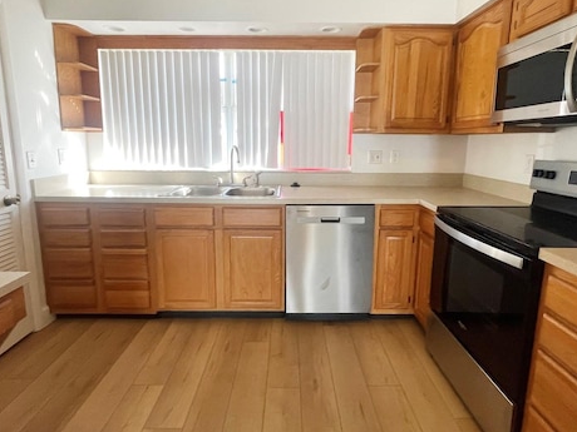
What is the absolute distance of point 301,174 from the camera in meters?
2.97

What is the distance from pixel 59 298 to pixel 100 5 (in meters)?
2.18

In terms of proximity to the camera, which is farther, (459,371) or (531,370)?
(459,371)

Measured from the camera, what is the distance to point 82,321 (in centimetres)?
261

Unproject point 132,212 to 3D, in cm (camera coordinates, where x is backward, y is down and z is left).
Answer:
(-243, -4, 113)

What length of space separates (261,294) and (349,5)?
2.23 meters

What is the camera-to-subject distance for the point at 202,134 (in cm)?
293

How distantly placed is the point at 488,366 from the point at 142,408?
1.71 meters

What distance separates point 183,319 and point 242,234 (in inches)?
32.5

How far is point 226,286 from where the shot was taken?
2.55m

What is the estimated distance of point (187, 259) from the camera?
2506 millimetres

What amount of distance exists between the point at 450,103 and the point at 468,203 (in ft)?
2.72

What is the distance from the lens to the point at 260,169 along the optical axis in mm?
2976

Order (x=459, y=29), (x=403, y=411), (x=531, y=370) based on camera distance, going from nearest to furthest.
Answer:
(x=531, y=370), (x=403, y=411), (x=459, y=29)

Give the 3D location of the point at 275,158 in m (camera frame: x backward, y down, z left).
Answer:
(-2.96, -0.53, 0.12)

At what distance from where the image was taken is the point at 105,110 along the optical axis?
2.90m

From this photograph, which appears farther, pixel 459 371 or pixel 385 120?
pixel 385 120

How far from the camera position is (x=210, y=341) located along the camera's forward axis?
235 cm

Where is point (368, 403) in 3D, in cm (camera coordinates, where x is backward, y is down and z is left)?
(-183, 98, -42)

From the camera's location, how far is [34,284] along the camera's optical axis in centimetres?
243

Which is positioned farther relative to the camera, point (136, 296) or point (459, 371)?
point (136, 296)

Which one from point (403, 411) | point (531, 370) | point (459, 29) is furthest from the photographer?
point (459, 29)

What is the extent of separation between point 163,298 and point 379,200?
1.76 meters
